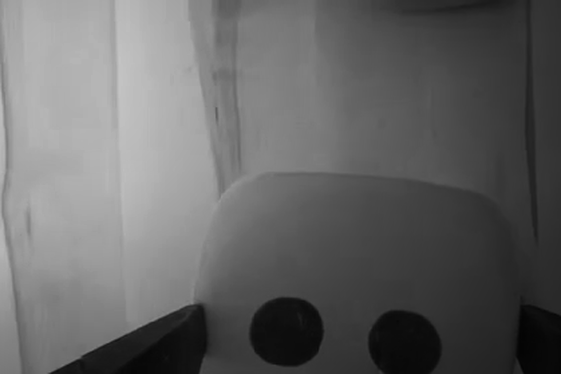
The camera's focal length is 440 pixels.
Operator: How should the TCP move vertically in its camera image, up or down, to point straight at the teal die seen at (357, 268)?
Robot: up
